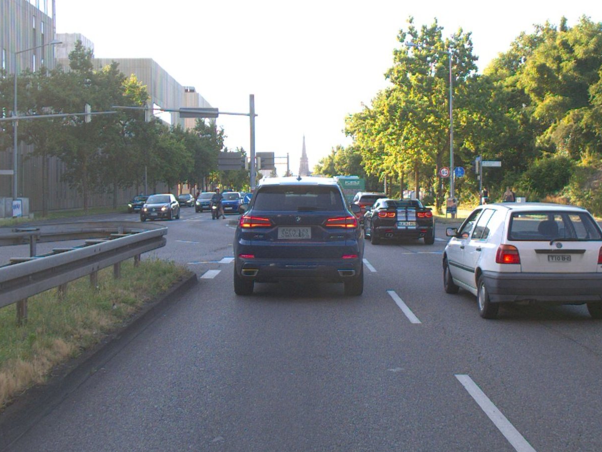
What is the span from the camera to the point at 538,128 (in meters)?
71.6

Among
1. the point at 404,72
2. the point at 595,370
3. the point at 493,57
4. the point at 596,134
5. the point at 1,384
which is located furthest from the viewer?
the point at 493,57

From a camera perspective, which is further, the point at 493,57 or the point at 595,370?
the point at 493,57

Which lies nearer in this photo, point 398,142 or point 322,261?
point 322,261

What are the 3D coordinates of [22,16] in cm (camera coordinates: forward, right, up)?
(6834, -2374, 1697)

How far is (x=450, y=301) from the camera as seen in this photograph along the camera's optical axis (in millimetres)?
11959

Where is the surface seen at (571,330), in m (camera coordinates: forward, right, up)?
(9.45, 3.18, -1.16)

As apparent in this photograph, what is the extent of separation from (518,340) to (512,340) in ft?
0.22

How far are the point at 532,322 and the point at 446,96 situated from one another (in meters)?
40.1

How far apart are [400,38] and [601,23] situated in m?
18.7

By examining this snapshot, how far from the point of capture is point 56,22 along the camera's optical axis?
255 feet

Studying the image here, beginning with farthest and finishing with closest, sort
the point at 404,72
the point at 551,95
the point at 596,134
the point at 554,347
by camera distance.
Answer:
the point at 551,95 > the point at 596,134 > the point at 404,72 > the point at 554,347

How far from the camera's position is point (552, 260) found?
30.7ft

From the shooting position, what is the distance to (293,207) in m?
11.2

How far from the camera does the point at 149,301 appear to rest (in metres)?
10.6

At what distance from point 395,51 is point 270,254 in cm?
4381

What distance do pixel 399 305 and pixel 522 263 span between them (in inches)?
95.9

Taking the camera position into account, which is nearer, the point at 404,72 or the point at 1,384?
the point at 1,384

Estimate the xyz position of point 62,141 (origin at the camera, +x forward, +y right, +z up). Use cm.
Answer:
(5596, -1656, 559)

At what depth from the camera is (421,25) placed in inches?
2084

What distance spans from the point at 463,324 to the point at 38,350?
17.2ft

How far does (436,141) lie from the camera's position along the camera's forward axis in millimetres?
52725

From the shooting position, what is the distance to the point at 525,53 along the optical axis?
7299 cm
